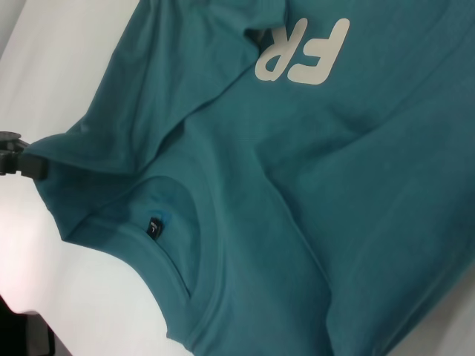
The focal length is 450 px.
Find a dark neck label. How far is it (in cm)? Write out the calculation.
Pixel: (152, 226)
Edge pixels: (152, 238), (158, 218)
Apparent span = √((158 - 152)² + (238 - 218)²) = 21 px
Physical span ≈ 1.7 cm
Depth = focal length × physical span / apparent span = 450 × 1.7 / 21 = 36.4 cm
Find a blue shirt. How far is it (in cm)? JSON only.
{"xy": [312, 193], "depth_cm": 27.1}
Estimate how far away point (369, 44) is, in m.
0.28
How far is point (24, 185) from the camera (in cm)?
55.5
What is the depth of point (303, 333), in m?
0.25
